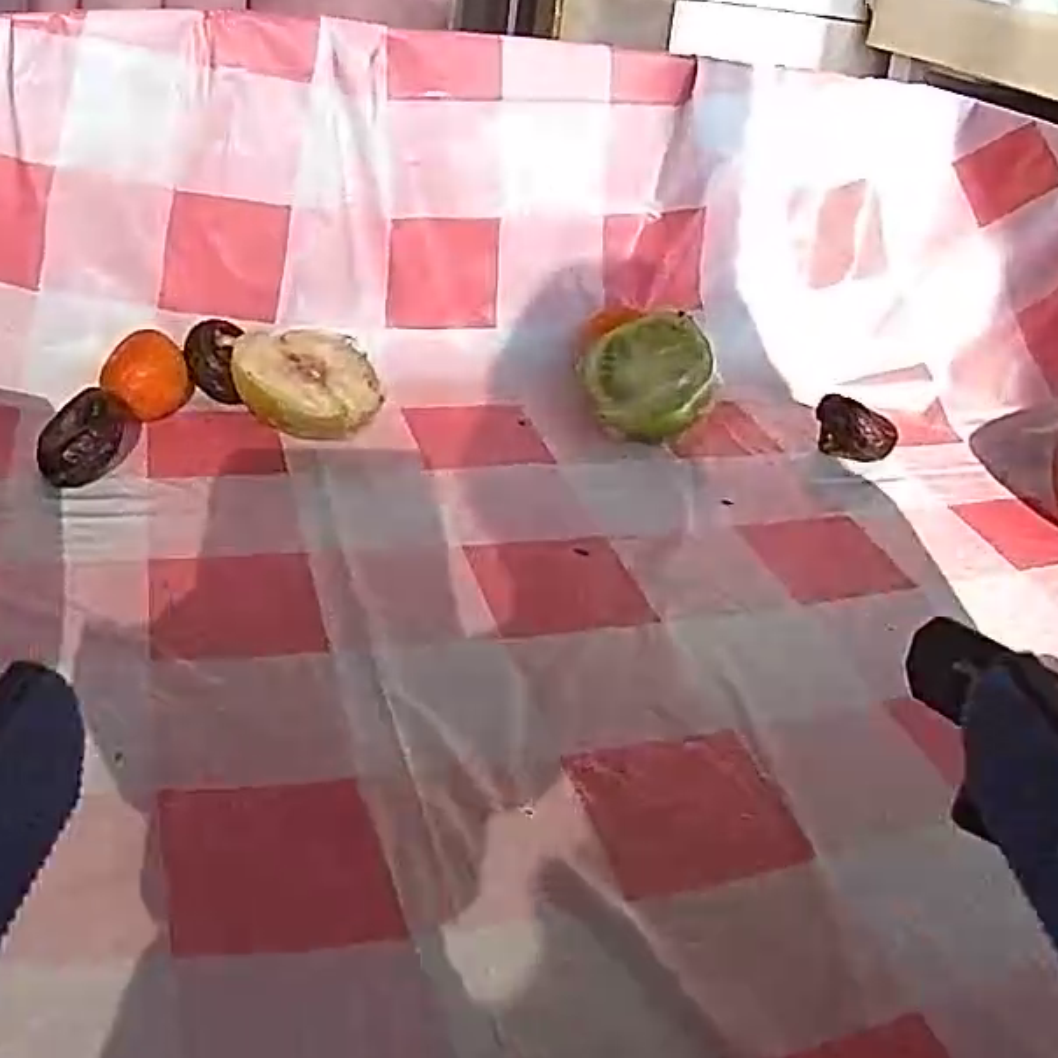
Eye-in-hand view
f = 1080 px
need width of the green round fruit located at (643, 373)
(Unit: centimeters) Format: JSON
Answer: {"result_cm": 5.8}
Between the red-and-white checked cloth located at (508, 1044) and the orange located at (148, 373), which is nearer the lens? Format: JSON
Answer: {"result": "red-and-white checked cloth"}
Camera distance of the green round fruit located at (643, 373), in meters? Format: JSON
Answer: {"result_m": 0.477}
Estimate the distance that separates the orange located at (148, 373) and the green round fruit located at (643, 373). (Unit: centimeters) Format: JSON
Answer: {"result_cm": 21.4}
